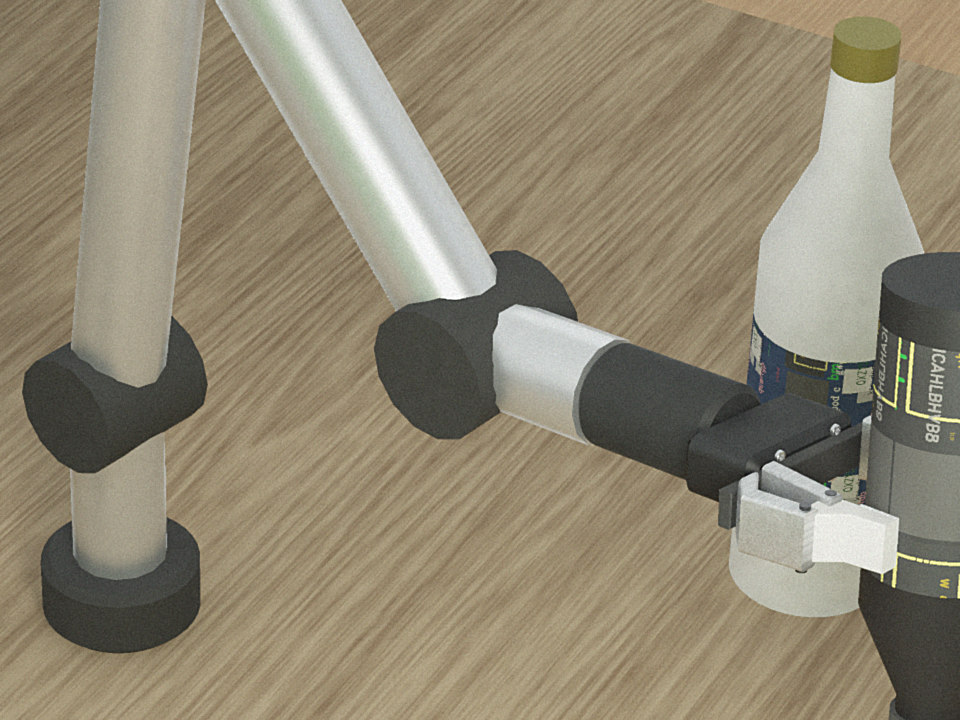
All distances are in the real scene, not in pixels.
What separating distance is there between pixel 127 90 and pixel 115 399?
16.4 cm

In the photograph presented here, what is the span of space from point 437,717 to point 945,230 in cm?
51.7

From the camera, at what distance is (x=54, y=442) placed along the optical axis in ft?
5.067

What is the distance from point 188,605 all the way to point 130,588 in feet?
0.109

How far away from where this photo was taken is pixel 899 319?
1186 millimetres

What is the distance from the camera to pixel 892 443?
47.34 inches

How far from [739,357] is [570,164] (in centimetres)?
21.0

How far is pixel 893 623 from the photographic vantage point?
1.225 meters

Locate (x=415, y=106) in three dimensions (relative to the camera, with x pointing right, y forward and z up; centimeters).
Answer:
(-3.8, 201.8, 15.1)

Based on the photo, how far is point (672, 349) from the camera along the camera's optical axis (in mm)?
1818

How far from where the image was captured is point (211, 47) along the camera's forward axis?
6.780 feet

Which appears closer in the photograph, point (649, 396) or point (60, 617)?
point (649, 396)

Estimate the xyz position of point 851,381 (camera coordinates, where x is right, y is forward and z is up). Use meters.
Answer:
(0.171, 1.557, -0.010)

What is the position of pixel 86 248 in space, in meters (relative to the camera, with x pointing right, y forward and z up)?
(-0.172, 1.481, 0.049)

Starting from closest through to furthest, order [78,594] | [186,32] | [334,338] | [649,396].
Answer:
1. [649,396]
2. [186,32]
3. [78,594]
4. [334,338]

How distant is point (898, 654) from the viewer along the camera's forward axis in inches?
48.55

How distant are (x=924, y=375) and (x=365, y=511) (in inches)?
21.86

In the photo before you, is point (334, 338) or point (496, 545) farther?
point (334, 338)

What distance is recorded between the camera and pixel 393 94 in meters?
1.361

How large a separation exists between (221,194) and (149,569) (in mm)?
391

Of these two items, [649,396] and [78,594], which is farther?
[78,594]

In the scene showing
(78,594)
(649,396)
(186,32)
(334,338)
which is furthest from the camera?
(334,338)

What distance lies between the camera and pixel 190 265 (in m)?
1.869
